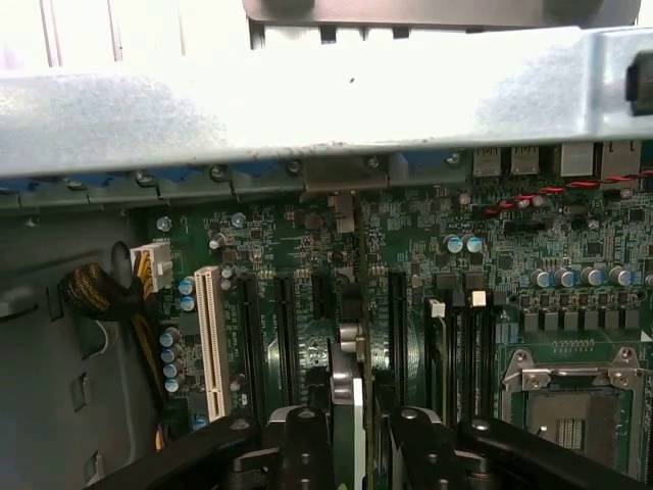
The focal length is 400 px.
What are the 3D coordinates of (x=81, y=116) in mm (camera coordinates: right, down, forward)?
(-40, -22, 65)

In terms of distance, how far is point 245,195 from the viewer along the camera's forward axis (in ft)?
0.38

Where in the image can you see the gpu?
(346, 370)

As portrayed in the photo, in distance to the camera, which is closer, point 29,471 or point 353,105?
point 353,105

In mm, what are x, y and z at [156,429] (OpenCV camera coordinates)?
(-98, 104, 232)

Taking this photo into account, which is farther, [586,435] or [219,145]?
[586,435]

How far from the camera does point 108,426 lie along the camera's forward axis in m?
0.19

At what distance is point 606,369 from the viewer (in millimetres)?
216

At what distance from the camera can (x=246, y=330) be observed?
0.734ft

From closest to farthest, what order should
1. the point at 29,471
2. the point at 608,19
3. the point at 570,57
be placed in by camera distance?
the point at 570,57
the point at 29,471
the point at 608,19

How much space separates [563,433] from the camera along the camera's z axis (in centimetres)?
22.3

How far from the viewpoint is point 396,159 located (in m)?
0.10

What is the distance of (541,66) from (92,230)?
0.19 metres

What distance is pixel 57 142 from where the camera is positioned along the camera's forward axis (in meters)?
0.07

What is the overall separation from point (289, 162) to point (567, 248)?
0.572 feet

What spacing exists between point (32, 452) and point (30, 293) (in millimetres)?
59

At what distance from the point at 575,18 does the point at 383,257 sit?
0.16 metres

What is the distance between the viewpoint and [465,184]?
0.20 m
